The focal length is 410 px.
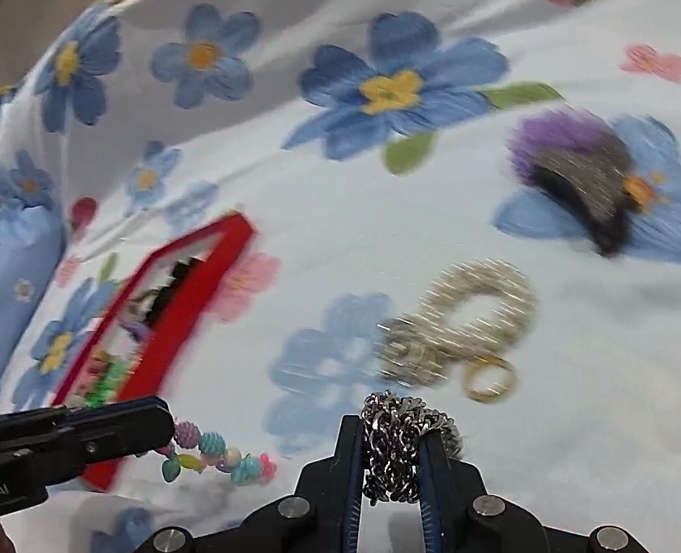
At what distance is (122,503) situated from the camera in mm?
200

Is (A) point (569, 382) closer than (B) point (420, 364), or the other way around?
(A) point (569, 382)

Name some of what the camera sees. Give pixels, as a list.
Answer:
- bunched silver chain (399, 451)
- pastel bead bracelet (217, 458)

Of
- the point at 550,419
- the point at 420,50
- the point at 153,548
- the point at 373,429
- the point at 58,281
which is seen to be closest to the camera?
the point at 153,548

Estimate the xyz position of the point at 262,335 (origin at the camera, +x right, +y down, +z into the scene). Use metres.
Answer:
(-0.055, 0.040, 0.283)

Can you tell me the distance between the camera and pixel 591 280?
17.8 centimetres

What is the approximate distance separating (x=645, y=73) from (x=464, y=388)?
38.4cm

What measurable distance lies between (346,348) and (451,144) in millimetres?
209

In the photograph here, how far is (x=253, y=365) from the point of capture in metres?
0.264

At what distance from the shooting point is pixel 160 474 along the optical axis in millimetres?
227

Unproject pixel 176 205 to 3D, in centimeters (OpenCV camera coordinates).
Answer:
(-24.6, -10.9, 57.5)

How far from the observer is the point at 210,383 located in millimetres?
274

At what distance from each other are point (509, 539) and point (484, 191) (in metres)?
0.253

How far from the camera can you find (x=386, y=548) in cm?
12.8

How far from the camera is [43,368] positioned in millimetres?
511

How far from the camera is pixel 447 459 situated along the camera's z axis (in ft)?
0.301

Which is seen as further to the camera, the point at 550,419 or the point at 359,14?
the point at 359,14

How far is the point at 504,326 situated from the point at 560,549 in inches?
5.30
